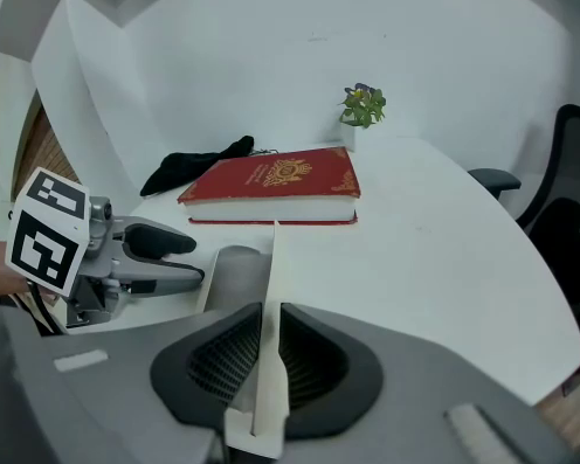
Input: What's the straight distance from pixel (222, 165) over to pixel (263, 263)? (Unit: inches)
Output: 9.5
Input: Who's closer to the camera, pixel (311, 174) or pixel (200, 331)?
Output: pixel (200, 331)
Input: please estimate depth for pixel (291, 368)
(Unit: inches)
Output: 3.7
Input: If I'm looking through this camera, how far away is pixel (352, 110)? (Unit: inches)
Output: 12.8
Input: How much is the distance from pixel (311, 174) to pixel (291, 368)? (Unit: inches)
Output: 8.8
